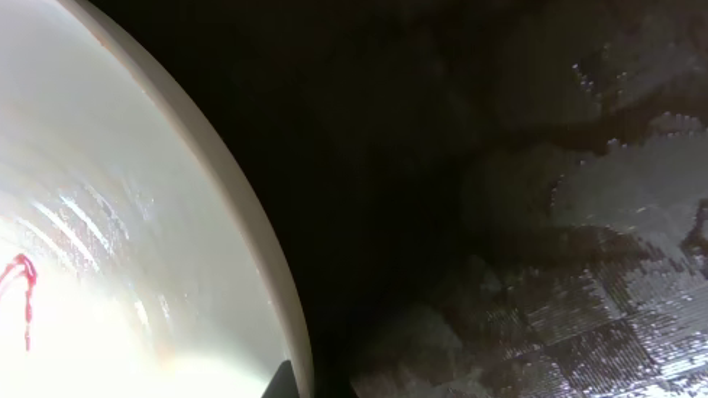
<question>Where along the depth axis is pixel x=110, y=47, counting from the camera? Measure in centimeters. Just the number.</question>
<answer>8.9</answer>
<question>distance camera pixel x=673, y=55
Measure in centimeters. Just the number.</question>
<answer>6.8</answer>
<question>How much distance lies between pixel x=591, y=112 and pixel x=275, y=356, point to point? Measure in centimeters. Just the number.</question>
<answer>7.6</answer>
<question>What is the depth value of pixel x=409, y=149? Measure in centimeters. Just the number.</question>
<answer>8.2</answer>
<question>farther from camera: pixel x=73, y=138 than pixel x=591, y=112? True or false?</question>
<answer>True</answer>
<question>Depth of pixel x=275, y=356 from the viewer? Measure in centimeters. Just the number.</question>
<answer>10.1</answer>
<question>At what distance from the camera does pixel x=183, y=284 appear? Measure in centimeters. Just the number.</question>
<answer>10.5</answer>
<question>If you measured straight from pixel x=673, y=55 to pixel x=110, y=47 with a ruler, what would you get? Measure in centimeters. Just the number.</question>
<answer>9.4</answer>
